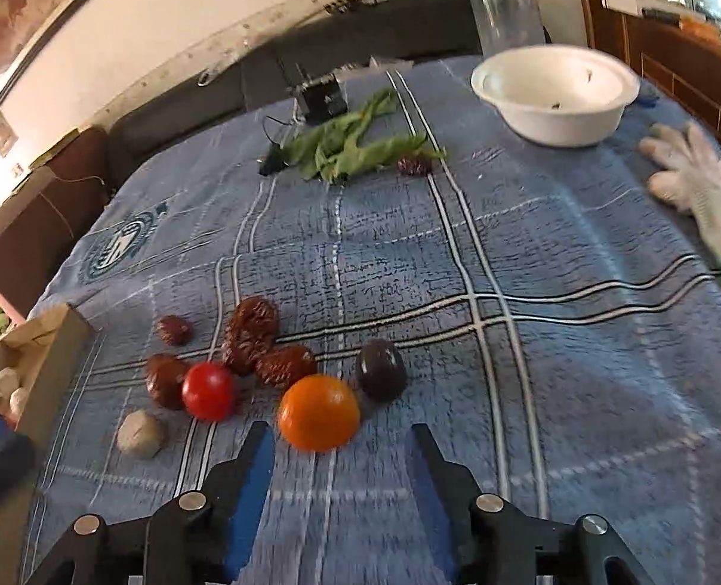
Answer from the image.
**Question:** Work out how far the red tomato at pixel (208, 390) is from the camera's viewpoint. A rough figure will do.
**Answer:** 16 cm

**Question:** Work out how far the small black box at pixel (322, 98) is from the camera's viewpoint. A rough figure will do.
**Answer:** 41 cm

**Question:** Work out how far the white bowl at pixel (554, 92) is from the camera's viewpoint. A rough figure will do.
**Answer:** 28 cm

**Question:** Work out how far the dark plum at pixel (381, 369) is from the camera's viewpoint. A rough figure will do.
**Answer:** 15 cm

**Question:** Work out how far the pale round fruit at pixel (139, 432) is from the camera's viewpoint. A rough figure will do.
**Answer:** 16 cm

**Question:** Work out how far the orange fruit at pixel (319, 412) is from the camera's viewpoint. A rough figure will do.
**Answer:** 13 cm

